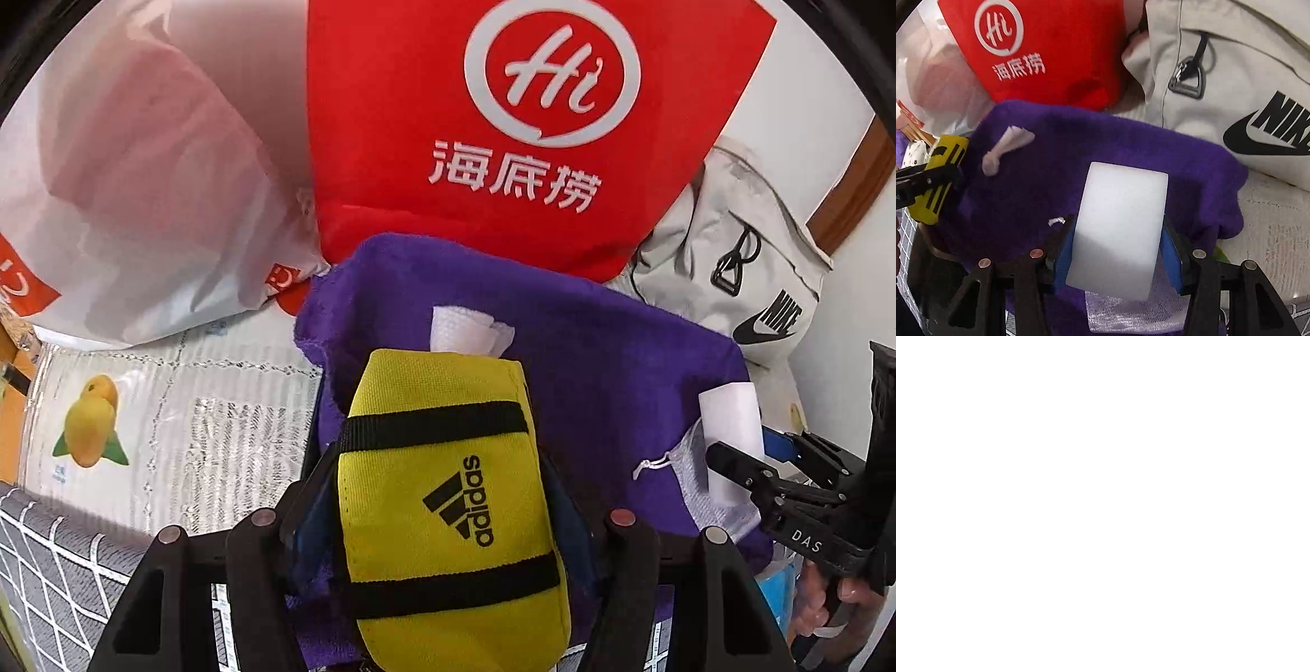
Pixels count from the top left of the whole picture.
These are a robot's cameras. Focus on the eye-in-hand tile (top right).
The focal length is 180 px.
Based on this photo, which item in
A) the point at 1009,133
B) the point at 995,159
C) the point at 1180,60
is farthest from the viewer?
the point at 1009,133

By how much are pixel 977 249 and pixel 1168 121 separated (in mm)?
257

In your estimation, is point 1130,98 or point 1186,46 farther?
point 1130,98

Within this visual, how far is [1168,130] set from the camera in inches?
6.49

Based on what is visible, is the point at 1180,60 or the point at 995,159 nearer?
the point at 1180,60

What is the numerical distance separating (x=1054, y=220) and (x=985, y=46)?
0.240 meters

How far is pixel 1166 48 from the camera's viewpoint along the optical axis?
14.1 cm

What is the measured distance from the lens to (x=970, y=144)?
22.2cm

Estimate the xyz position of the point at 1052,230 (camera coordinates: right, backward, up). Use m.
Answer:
(-0.050, -0.164, -0.060)

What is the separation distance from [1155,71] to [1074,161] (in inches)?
5.13

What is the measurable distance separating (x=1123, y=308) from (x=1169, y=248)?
0.236 ft

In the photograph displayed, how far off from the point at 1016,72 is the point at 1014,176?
0.449 ft

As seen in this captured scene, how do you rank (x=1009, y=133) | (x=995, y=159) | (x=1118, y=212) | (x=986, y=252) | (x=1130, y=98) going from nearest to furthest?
(x=1118, y=212) → (x=986, y=252) → (x=995, y=159) → (x=1009, y=133) → (x=1130, y=98)

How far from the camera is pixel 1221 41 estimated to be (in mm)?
99

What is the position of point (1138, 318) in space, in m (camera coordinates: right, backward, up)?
(0.023, -0.097, -0.111)

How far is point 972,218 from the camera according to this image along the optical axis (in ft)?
0.609

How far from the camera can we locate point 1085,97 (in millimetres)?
211

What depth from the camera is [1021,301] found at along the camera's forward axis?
0.154 ft

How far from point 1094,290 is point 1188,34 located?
0.694 feet

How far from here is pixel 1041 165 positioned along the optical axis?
0.208m

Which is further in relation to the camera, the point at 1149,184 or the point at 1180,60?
the point at 1180,60

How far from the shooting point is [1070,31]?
0.137 m

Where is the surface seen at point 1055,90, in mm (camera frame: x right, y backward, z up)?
(-62, -211, 98)
